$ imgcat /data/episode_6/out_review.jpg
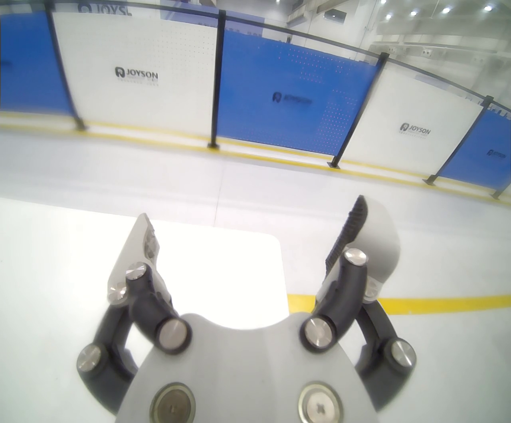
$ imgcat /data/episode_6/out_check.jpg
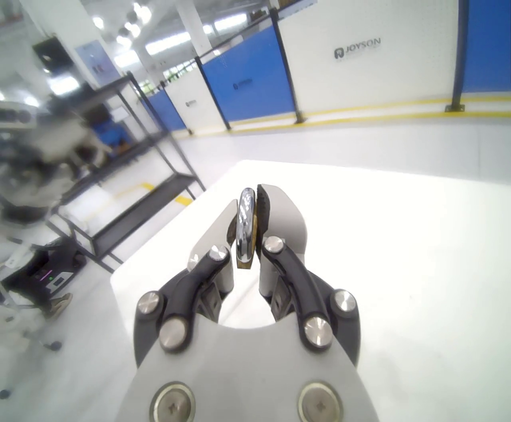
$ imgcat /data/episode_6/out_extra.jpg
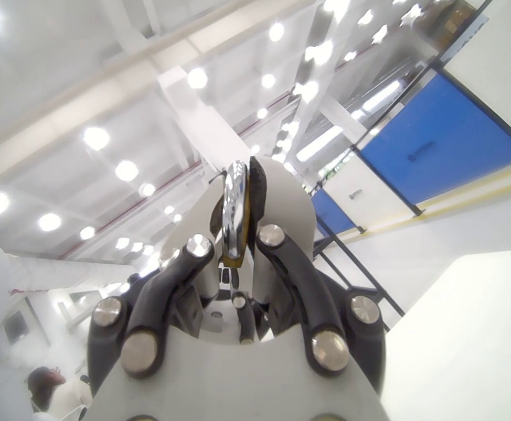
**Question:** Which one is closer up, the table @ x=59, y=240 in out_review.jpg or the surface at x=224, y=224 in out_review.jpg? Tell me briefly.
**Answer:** The closer one is the table @ x=59, y=240 in out_review.jpg.

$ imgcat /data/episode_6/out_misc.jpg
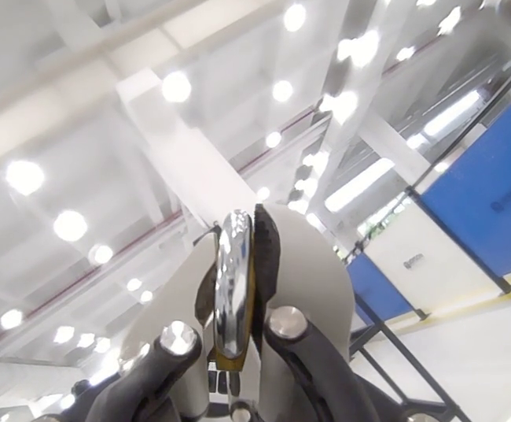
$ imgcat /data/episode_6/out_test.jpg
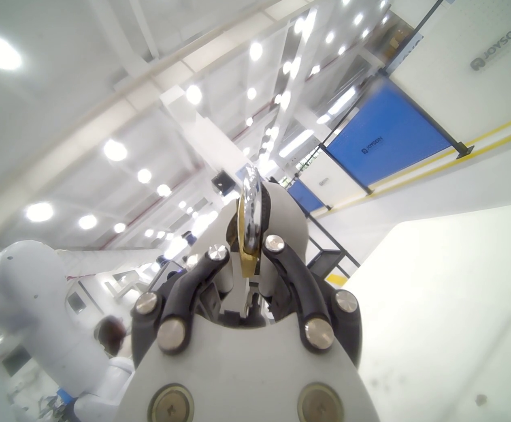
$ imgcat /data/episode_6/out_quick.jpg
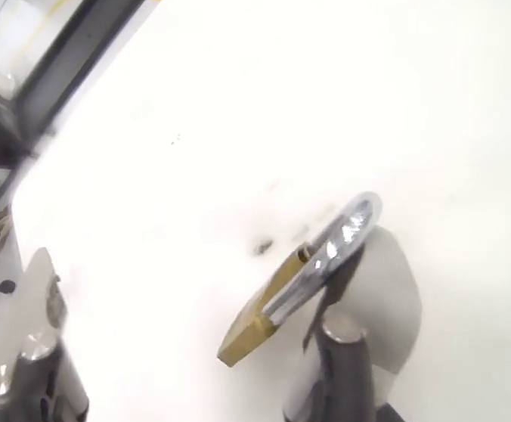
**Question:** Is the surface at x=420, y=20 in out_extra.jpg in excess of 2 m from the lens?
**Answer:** Yep.

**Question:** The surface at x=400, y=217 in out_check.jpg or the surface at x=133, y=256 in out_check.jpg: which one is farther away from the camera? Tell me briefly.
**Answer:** The surface at x=133, y=256 in out_check.jpg.

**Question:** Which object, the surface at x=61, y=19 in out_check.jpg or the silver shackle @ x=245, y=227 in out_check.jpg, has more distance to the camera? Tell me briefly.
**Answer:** the surface at x=61, y=19 in out_check.jpg

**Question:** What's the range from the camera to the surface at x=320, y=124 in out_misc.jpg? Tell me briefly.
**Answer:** Estimated at 5.69 m.

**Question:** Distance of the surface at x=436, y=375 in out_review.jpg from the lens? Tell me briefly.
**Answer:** Around 0.82 m.

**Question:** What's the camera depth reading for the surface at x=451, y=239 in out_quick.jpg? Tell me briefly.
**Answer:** 0.14 m.

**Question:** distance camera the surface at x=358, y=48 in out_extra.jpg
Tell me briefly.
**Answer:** I'd estimate 5.10 m.

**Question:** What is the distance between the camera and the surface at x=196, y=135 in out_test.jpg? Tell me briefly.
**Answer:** Looks like 3.36 m.

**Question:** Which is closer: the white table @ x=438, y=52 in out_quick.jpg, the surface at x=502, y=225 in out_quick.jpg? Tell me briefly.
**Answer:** That's the surface at x=502, y=225 in out_quick.jpg.

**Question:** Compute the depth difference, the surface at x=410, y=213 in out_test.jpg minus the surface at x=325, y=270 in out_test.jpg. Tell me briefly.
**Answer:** Around 0.62 m, I think.

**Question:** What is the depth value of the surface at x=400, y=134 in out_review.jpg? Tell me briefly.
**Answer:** The depth is 2.14 m.

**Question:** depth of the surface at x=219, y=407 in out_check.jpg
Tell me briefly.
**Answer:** Looks like 0.04 m.

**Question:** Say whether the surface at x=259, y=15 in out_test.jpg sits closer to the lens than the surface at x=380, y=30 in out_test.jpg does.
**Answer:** Yep.

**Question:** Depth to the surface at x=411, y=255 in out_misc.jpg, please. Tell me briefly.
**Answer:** Estimated at 3.53 m.

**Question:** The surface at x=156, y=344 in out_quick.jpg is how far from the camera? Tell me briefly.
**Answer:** Roughly 0.18 m from the viewpoint.

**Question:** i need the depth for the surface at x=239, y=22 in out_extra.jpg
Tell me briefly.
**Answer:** Looks like 2.94 m.

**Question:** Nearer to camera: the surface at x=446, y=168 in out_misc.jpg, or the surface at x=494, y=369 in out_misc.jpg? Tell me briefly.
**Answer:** Looks like the surface at x=494, y=369 in out_misc.jpg.

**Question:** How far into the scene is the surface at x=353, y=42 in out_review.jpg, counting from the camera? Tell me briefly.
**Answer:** I'd estimate 1.76 m.

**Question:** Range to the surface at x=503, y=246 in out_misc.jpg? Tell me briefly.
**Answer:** 2.83 m or so.

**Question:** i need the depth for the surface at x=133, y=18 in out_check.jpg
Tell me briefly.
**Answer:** The camera is 3.58 m from the surface at x=133, y=18 in out_check.jpg.

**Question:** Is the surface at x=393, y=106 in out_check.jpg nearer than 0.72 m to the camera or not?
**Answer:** Nope.

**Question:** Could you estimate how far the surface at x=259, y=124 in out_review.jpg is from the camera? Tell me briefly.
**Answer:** It's about 2.02 m away.

